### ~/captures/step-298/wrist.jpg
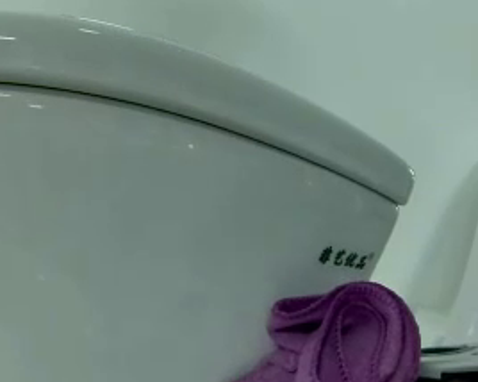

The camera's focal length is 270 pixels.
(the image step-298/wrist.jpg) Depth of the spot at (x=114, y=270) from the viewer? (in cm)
around 9.5 cm
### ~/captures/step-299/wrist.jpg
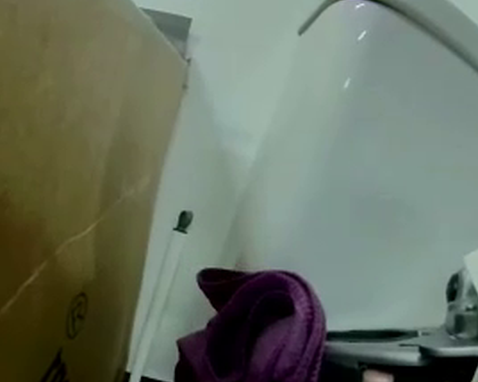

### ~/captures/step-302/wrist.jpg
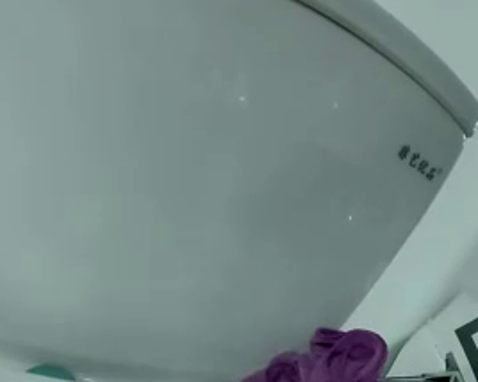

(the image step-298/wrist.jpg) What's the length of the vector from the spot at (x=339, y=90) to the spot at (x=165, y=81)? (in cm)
around 35.6 cm
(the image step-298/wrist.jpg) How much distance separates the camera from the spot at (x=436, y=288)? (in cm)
around 63.8 cm
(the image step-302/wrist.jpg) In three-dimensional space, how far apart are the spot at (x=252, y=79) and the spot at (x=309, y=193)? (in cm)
around 7.3 cm
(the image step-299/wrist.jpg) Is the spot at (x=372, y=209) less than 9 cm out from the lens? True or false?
false
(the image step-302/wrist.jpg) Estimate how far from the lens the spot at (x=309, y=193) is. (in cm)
around 16.8 cm
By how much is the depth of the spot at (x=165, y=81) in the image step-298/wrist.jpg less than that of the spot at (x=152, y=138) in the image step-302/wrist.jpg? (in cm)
4.9 cm
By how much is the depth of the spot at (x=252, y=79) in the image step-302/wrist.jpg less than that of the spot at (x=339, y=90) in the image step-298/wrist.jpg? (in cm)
24.8 cm
